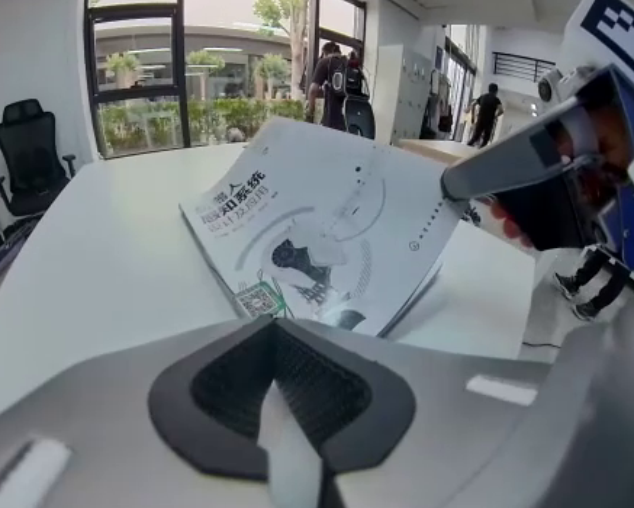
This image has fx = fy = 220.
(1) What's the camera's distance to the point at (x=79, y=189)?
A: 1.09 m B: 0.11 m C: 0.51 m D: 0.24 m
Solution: D
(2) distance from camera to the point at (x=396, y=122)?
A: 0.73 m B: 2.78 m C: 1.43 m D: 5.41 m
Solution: B
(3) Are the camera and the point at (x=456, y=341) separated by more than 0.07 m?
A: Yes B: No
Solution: A
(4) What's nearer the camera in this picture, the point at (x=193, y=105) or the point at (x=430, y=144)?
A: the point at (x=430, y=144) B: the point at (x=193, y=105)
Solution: A
